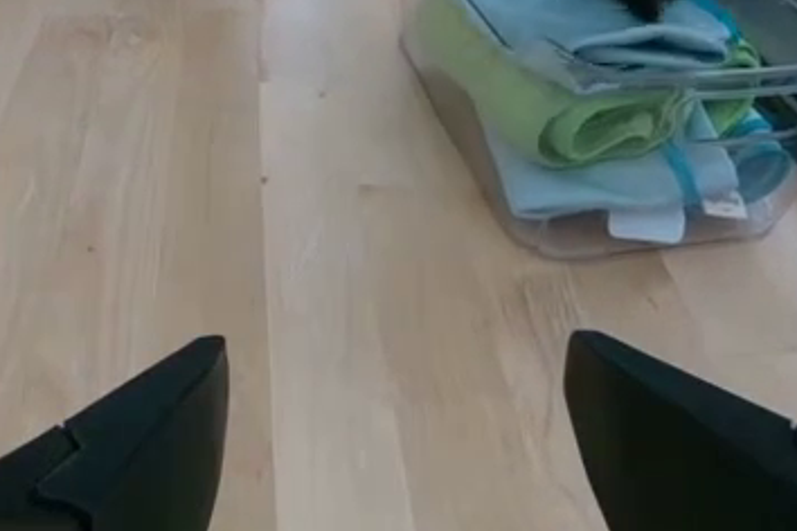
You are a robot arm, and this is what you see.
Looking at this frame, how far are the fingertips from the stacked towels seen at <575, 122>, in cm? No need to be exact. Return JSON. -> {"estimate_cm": 26}
